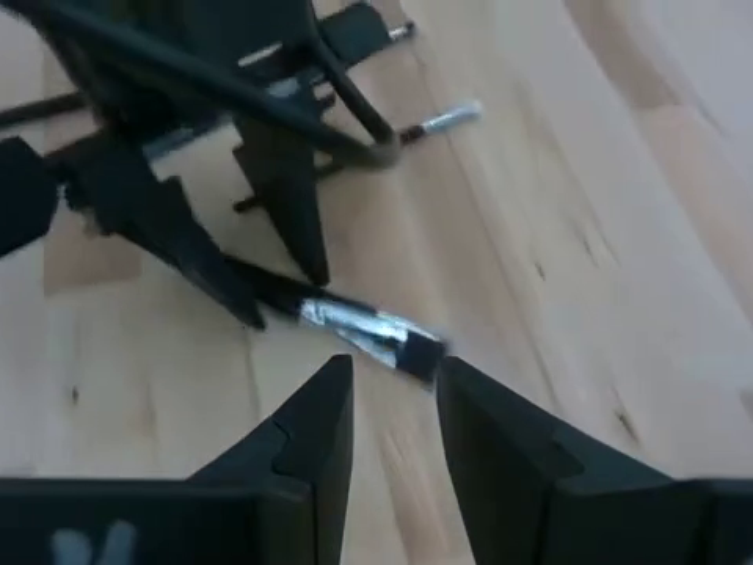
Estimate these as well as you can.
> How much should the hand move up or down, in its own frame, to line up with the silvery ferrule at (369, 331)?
4 cm down
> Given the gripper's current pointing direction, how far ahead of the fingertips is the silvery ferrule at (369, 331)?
roughly 10 cm
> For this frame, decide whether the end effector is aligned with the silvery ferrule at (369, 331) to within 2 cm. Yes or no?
no
